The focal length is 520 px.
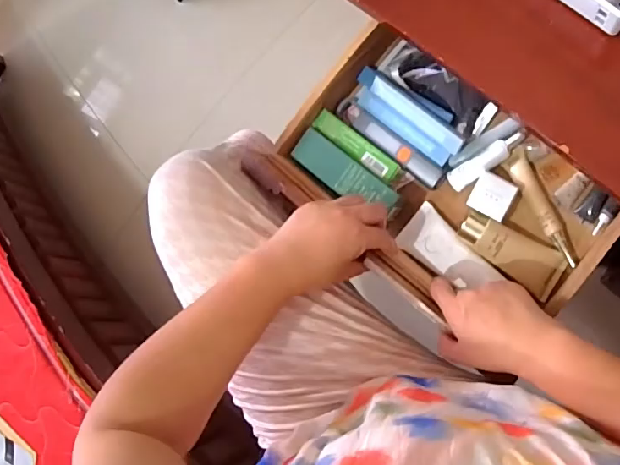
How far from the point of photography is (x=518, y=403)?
16.02 inches

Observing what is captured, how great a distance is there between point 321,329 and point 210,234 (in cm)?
14.9

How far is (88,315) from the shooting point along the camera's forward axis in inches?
31.22

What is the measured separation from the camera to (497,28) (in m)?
0.452

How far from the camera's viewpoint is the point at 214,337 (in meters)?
0.427

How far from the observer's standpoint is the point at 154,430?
0.415 meters

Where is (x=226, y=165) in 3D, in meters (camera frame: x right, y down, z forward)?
(-0.098, -0.074, 0.586)

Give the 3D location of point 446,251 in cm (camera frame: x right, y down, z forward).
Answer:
(15.0, 2.1, 55.6)

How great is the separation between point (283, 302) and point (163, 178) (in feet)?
0.703

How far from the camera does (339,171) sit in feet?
1.925

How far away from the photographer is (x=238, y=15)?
3.814ft

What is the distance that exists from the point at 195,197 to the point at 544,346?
0.375m

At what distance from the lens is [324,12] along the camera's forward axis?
1.084m

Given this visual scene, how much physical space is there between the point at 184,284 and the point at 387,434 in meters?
0.313

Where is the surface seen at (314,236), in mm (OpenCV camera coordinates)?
(4, 4, 480)

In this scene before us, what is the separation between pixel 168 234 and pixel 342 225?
197 millimetres

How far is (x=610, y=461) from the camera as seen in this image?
27.9 cm
